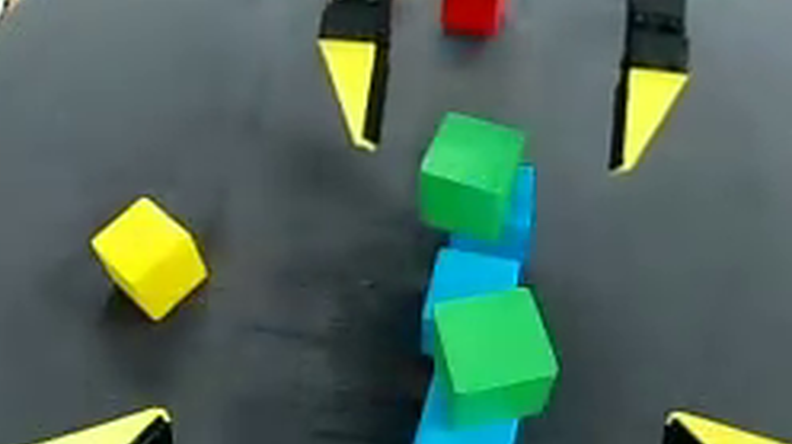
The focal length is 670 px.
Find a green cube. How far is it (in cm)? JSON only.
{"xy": [493, 346], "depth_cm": 18.9}
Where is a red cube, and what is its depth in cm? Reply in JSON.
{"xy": [471, 1], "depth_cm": 35.6}
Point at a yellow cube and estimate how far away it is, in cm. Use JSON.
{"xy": [145, 250], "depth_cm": 24.7}
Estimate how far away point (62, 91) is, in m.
0.35
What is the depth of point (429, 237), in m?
0.28
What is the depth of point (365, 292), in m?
0.27
